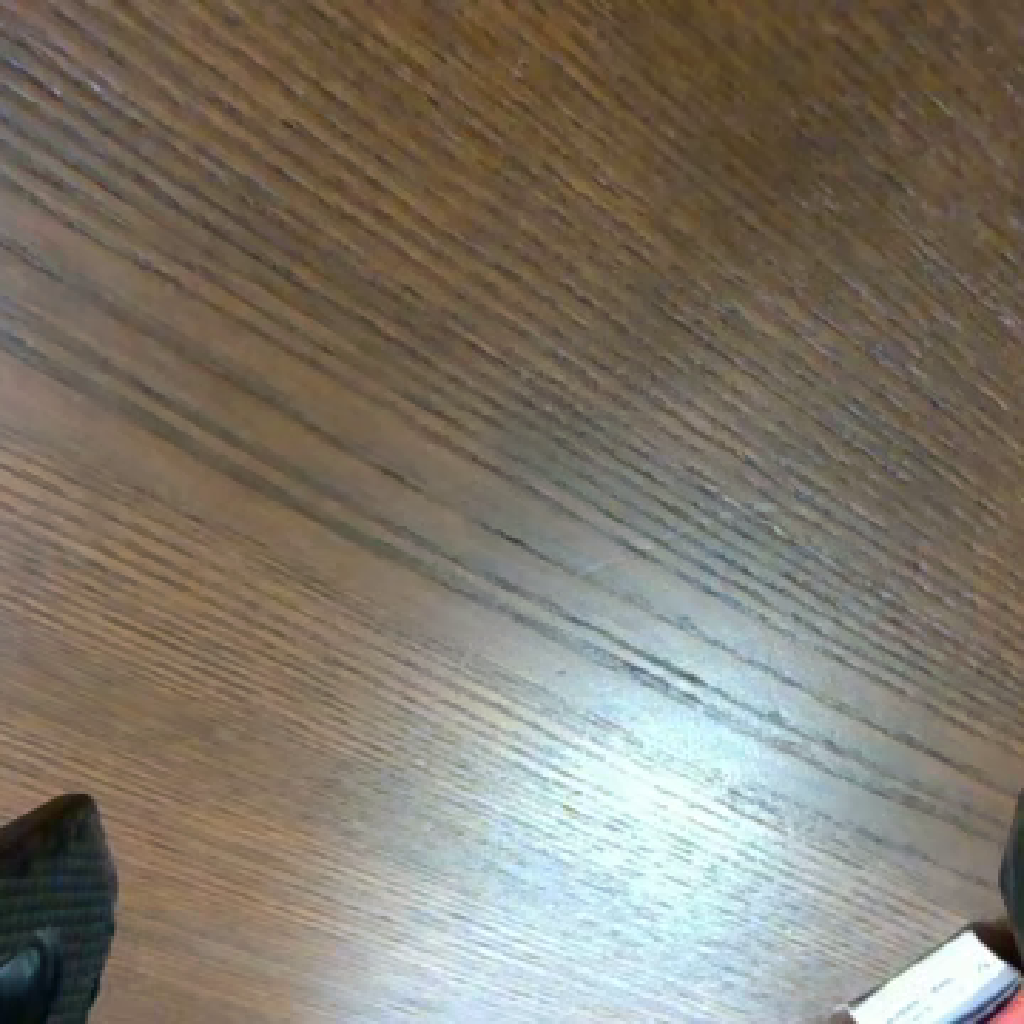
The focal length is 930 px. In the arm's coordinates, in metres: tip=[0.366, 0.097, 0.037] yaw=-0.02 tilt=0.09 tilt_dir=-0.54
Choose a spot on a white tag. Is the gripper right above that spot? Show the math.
White tag: pixel (937, 985)
Where the gripper would land: (536, 585)
Gap right in the image: about 0.086 m
Gap up in the image: about -0.107 m
Image right, in the arm's axes = (cos(yaw), sin(yaw)) = (cos(-0.02), sin(-0.02)) = (1.000, -0.020)
Image up, in the arm's axes = (-sin(yaw), cos(yaw)) = (0.020, 1.000)
Move = gap right * image right + gap up * image up = 0.086 * (1.000, -0.020) + (-0.107) * (0.020, 1.000) = (0.084, -0.109) m
Goal = tip + move = (0.366, 0.097) + (0.084, -0.109) = (0.450, -0.012) m
Length of the move = sqrt(0.084^2 + (-0.109)^2) = 0.138 m
Lined up (within 0.02 m)? 0.138 >= 0.02, so no
